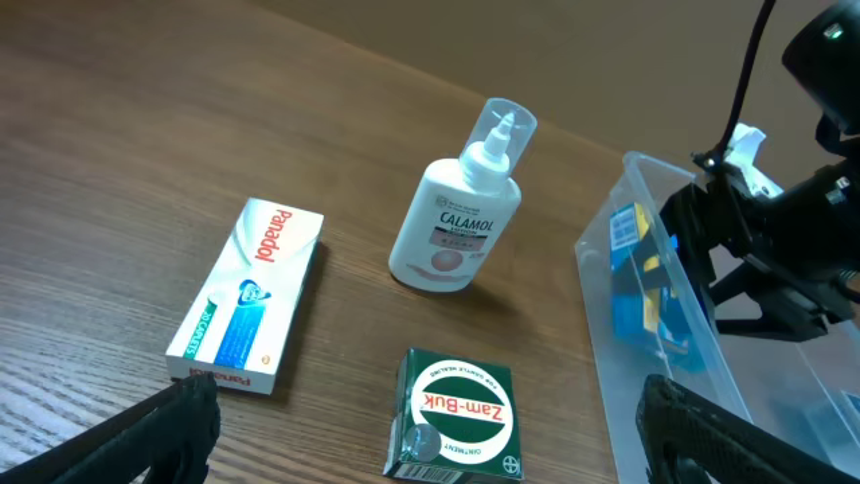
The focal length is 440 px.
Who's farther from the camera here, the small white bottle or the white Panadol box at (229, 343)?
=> The small white bottle, by depth.
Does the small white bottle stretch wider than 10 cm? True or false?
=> false
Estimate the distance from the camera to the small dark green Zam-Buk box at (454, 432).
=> About 21.8 cm from the camera.
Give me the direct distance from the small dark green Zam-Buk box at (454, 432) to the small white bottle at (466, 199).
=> It comes to 12.4 cm.
